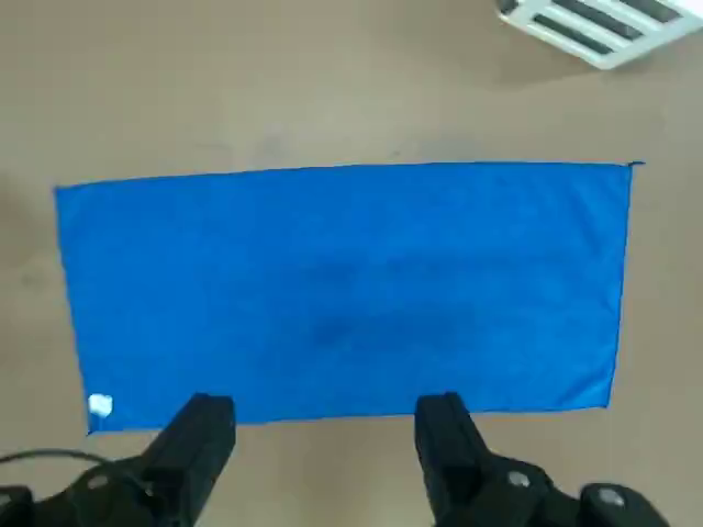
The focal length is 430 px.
To be horizontally centred in the wrist-camera photo, does the small white tag need to move right or left?
=> Right.
Does the small white tag appear to the left or to the right of the blue towel @ (305, 293) in the frame?
=> Left.
Does the blue towel @ (305, 293) measure wider than 20 inches? Write 1 for yes and 0 for no.
=> 0
Relative to where the blue towel @ (305, 293) is in the frame, is the small white tag up or down?
=> Down.
